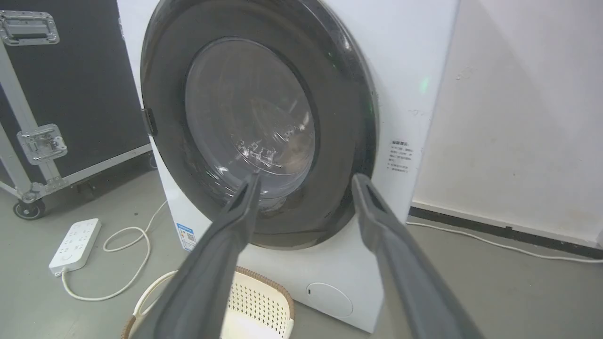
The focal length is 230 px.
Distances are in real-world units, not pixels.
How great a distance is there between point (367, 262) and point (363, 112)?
0.300 metres

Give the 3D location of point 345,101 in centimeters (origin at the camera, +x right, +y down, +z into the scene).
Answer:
(5.8, -8.4, 29.0)

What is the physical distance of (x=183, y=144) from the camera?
0.513 m

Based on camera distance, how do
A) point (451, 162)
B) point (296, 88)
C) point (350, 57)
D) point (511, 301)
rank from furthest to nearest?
1. point (451, 162)
2. point (511, 301)
3. point (296, 88)
4. point (350, 57)

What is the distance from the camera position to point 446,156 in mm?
809

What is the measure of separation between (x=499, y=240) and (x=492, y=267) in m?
0.149

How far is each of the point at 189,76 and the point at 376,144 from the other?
1.284 ft

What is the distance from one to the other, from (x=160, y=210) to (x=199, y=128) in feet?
2.215

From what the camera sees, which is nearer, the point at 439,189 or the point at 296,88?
the point at 296,88

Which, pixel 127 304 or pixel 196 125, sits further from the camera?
pixel 127 304

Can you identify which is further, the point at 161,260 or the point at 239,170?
the point at 161,260

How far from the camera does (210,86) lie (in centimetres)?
47.0

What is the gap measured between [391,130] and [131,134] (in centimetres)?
125.8

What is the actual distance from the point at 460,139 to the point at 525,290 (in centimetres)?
49.3

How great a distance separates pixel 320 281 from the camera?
1.718 feet

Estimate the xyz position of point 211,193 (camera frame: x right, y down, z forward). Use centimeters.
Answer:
(-19.8, 5.7, 51.6)

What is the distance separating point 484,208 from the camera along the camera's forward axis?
0.820m

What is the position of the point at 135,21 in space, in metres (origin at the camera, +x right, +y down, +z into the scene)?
(-0.328, -0.295, 0.446)

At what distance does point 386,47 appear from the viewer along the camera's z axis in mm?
286

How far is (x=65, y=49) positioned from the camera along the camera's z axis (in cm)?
80.9

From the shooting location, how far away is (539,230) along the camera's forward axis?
760 mm

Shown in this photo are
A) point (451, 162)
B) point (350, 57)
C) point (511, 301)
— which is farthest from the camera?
point (451, 162)

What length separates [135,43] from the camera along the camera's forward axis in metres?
0.472
